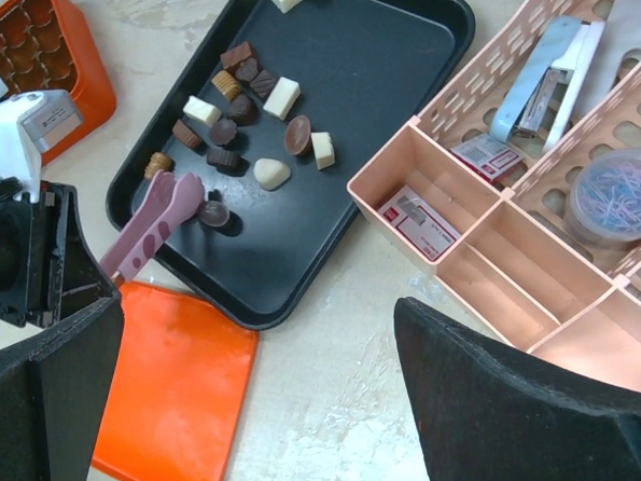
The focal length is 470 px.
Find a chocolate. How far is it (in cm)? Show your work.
Location: (298, 126)
Opposite edges: (296, 155), (299, 116)
Size in the image = √((299 - 296)² + (155 - 116)²) = 39 px
Actual size ≈ 3.6 cm
Distance from the camera = focal length · actual size / size in the image = 470 · 3.6 / 39 = 43.4 cm
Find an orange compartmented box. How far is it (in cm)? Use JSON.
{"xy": [32, 41], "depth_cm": 55.0}
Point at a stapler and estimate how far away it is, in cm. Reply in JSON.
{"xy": [559, 62], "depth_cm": 35.2}
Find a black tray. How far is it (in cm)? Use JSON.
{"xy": [368, 46], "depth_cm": 44.4}
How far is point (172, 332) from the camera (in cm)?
46.1
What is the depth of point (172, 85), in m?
0.52
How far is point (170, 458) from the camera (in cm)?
43.9
